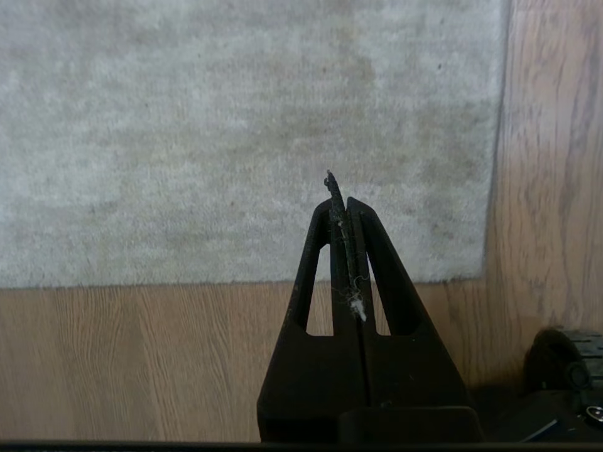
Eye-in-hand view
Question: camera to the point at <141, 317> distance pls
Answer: The camera is 23.4 inches from the point at <141, 317>.

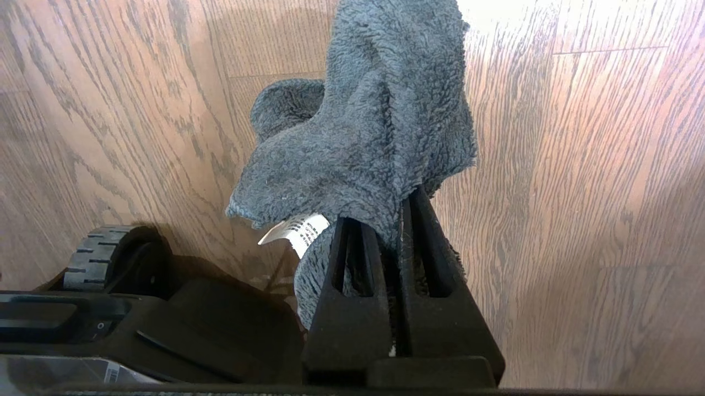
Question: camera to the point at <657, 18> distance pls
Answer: The camera is 15.1 inches from the point at <657, 18>.

